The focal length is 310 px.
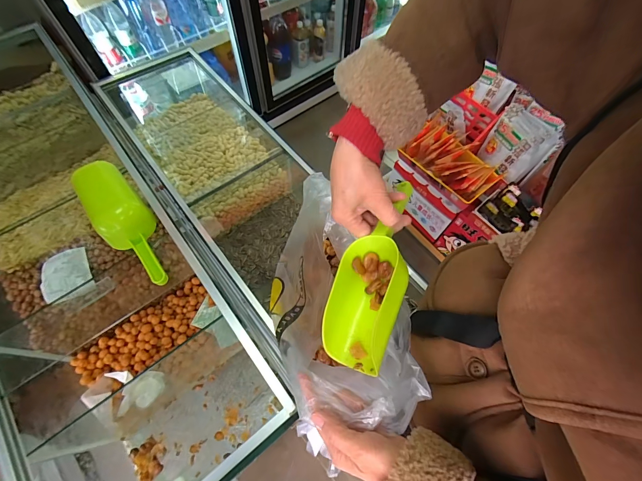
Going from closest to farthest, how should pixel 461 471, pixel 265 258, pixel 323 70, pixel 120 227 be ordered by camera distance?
pixel 461 471, pixel 120 227, pixel 265 258, pixel 323 70

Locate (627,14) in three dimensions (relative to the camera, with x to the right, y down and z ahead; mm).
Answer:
(190, -140, 189)

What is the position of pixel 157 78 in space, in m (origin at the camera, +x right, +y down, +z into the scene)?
(-0.672, -0.666, 1.255)

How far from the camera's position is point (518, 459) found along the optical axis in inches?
10.99

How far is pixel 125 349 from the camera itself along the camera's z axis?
570 mm

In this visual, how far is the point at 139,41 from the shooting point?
44.42 inches

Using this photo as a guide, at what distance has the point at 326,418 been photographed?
30.3 centimetres

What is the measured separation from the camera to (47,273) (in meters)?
0.518

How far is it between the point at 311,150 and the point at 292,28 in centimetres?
60.0

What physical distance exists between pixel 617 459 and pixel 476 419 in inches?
8.15

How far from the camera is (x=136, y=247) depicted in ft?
1.497

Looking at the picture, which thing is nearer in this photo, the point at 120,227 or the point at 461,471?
the point at 461,471

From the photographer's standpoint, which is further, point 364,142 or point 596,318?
point 364,142

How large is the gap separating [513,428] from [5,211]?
85.5 centimetres

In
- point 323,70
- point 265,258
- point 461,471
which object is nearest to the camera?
point 461,471

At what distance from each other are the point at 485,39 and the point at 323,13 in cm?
163.1

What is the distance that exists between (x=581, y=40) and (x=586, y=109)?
0.048m

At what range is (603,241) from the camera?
0.159m

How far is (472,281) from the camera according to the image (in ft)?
1.209

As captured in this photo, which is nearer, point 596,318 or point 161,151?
point 596,318

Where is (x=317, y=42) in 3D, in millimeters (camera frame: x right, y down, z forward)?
(-16, -1051, 1618)

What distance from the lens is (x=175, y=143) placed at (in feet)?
2.957

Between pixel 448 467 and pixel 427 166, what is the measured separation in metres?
0.812
